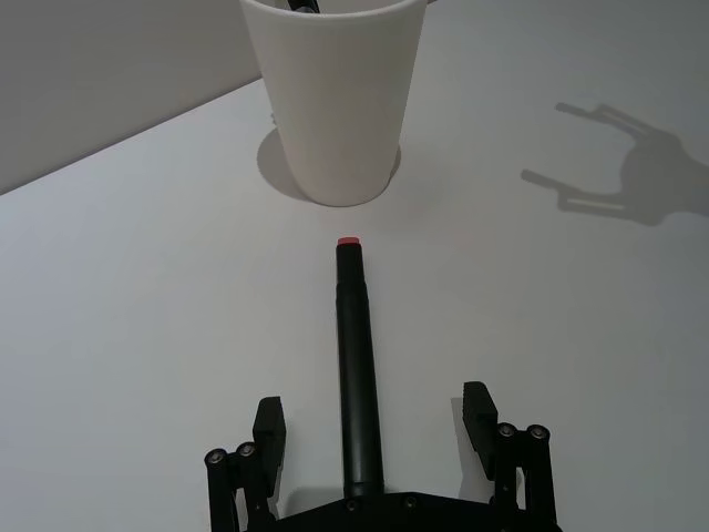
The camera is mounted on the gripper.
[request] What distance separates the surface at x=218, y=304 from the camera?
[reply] around 220 millimeters
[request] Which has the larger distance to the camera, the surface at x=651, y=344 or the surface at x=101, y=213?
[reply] the surface at x=101, y=213
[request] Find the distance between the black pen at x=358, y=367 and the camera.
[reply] around 189 millimeters
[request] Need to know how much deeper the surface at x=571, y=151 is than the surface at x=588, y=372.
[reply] around 94 millimeters
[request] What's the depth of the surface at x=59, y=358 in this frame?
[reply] around 199 millimeters
